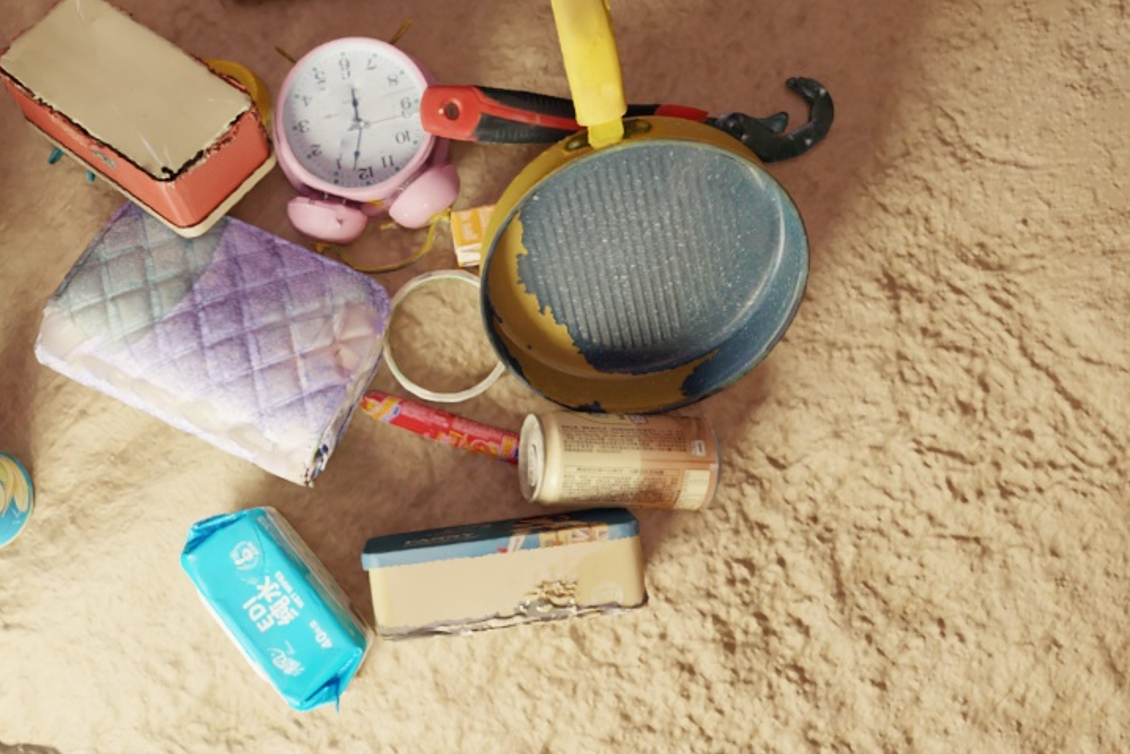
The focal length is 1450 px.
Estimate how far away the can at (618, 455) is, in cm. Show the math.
Opposite edges: (518, 457), (718, 464)
Physical span ~ 12.4 cm
Span in the image = sqrt((718 - 518)**2 + (464 - 457)**2) = 200 px
Distance from the camera = focal length * physical span / span in the image = 1450 * 12.4 / 200 = 89.9 cm
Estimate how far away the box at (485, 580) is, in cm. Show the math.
Opposite edges: (369, 591), (643, 555)
Physical span ~ 17.0 cm
Span in the image = sqrt((643 - 369)**2 + (591 - 555)**2) = 276 px
Distance from the camera = focal length * physical span / span in the image = 1450 * 17.0 / 276 = 89.3 cm
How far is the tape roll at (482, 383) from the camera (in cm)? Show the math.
Opposite edges: (443, 269), (443, 403)
Physical span ~ 8.7 cm
Span in the image = 403 - 269 = 134 px
Distance from the camera = focal length * physical span / span in the image = 1450 * 8.7 / 134 = 94.1 cm
